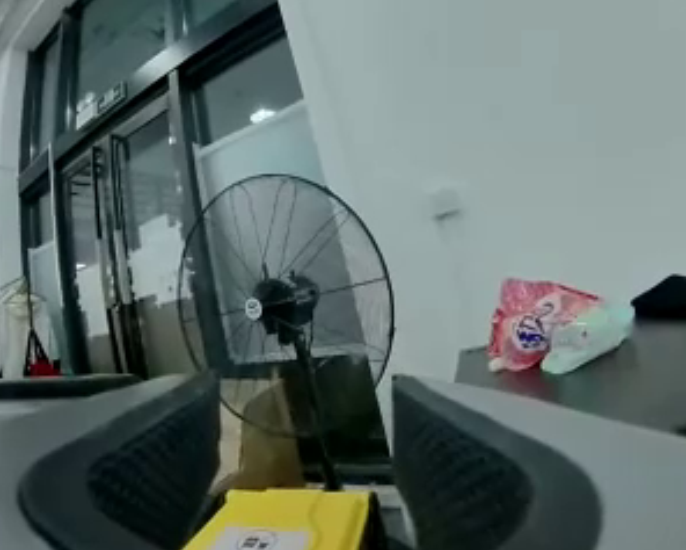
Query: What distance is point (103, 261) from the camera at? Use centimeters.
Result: 209.8 cm
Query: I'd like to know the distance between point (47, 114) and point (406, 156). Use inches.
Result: 145.7 in
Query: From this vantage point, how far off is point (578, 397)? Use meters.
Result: 0.456 m
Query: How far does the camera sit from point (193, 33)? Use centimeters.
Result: 169.2 cm
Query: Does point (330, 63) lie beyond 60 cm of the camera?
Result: yes
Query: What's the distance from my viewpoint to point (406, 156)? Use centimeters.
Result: 114.1 cm
